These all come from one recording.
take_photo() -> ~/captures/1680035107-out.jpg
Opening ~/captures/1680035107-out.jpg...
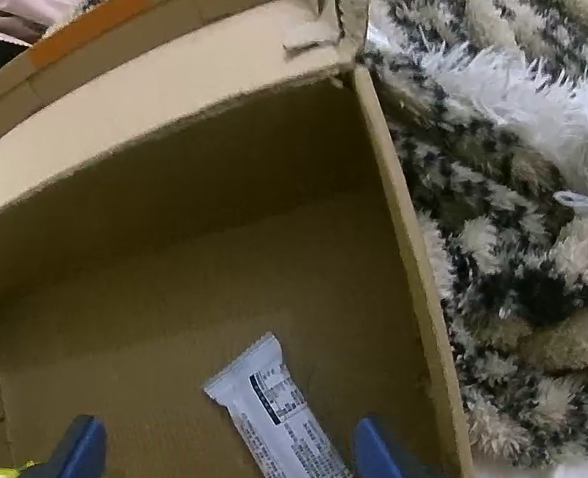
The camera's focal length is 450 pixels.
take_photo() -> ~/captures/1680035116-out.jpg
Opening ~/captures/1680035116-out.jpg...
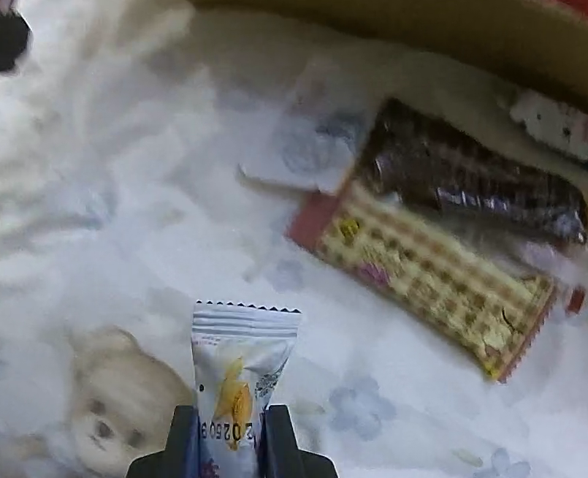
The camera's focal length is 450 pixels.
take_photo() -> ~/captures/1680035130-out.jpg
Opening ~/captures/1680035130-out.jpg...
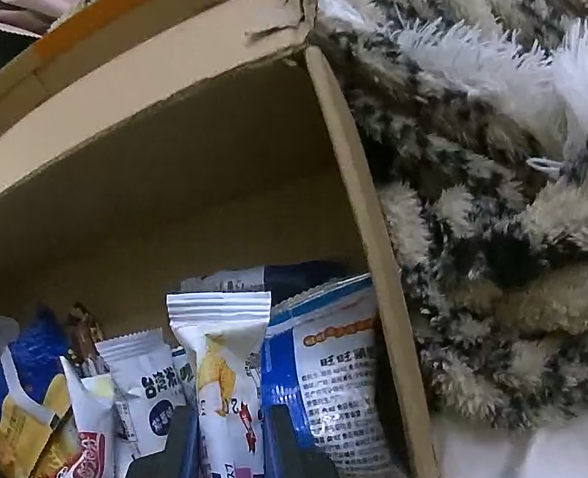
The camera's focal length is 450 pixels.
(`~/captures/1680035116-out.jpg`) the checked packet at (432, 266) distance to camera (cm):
15.1
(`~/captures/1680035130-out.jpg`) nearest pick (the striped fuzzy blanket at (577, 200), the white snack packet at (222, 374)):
white snack packet
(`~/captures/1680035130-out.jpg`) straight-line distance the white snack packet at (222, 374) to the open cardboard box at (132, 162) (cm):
10.9
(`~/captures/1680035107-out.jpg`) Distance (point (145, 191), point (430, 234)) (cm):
12.9
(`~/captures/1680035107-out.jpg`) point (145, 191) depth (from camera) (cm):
17.4
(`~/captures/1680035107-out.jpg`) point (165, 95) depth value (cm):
16.5
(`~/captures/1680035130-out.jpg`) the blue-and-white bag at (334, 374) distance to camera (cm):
15.7
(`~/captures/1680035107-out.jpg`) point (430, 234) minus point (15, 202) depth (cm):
5.7
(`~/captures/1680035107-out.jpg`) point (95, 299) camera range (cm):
24.8
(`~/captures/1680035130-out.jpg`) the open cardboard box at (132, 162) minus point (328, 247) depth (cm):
-4.5
